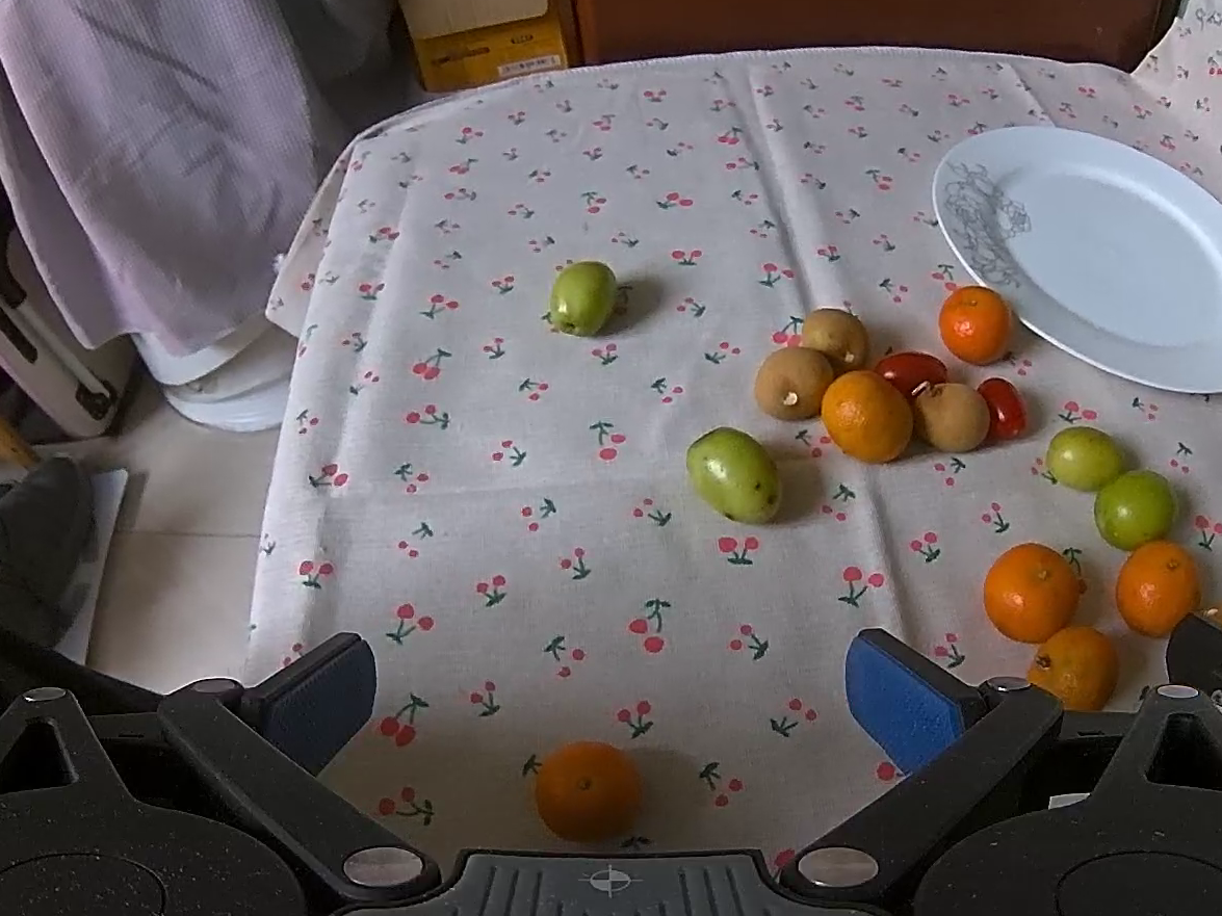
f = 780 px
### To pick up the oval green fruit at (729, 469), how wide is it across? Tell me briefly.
The oval green fruit at (729, 469) measures 35 mm across.

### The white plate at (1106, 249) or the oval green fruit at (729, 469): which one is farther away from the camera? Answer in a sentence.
Between the oval green fruit at (729, 469) and the white plate at (1106, 249), the one that lies farther from the camera is the white plate.

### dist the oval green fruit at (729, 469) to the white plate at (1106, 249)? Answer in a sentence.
The oval green fruit at (729, 469) and the white plate at (1106, 249) sit about 250 mm from each other.

